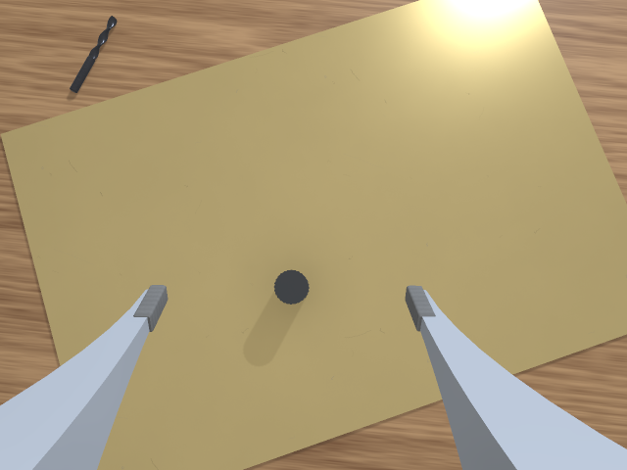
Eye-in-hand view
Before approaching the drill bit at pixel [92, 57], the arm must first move 142 mm left and 74 mm up.
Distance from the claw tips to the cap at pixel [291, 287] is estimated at 94 mm.
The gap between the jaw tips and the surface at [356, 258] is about 132 mm.
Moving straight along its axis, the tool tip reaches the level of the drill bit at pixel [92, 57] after 199 mm.
